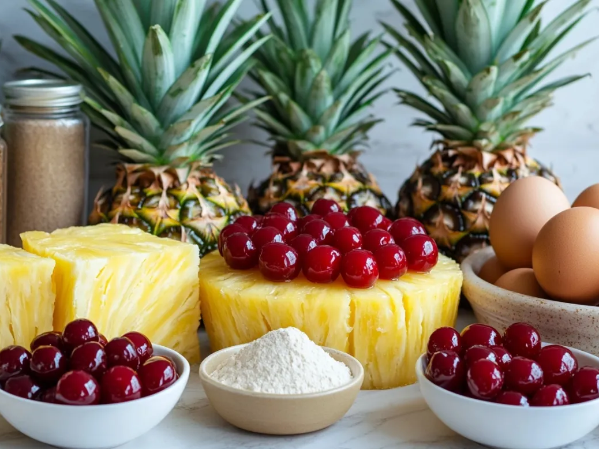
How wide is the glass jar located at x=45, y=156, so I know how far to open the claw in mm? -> 47 mm
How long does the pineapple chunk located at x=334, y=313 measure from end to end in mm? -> 129 mm
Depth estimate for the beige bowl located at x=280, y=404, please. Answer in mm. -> 554 mm
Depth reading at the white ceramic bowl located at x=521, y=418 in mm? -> 536 mm
